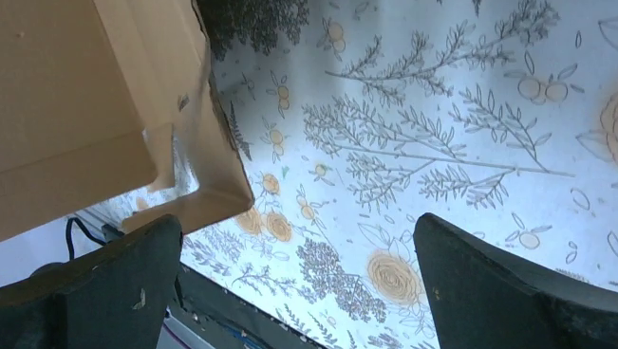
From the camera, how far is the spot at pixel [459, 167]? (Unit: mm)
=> 215
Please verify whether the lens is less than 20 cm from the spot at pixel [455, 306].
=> yes
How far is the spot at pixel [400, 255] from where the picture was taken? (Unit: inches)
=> 10.5
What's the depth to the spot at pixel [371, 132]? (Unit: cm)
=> 24.2
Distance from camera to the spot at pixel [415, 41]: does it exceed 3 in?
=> yes
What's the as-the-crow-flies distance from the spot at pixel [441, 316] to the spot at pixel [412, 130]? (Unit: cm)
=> 12.4
